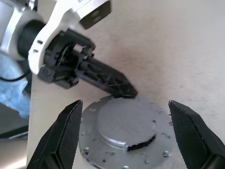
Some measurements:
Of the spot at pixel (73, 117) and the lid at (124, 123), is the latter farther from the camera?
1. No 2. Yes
2. Yes

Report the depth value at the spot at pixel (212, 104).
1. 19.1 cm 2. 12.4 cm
1. 19.1 cm

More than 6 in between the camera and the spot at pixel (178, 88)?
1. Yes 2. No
1. Yes

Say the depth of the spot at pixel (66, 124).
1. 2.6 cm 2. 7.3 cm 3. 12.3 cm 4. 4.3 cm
2. 7.3 cm

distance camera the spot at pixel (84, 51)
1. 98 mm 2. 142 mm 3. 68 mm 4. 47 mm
2. 142 mm

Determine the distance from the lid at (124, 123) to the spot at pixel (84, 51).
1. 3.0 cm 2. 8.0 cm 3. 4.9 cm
2. 8.0 cm

